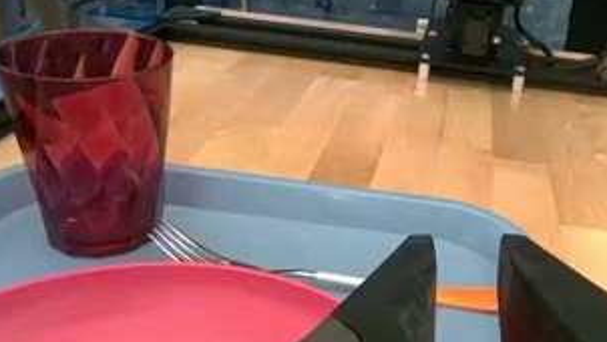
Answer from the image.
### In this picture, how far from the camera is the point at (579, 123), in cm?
60.7 centimeters

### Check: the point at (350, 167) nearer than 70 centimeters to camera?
Yep

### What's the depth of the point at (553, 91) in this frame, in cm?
68.9 centimeters

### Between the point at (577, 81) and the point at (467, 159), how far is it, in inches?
9.8 inches

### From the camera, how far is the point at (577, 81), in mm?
687 millimeters

